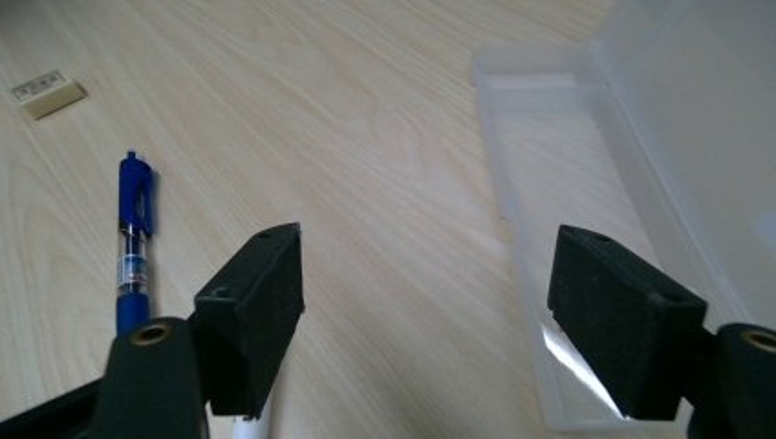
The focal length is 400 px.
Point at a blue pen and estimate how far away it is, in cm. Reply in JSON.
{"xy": [136, 172], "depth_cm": 21.0}
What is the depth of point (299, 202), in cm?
20.7
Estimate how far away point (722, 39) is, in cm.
16.7
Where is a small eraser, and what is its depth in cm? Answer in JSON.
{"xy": [52, 90], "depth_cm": 24.9}
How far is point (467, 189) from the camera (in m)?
0.209
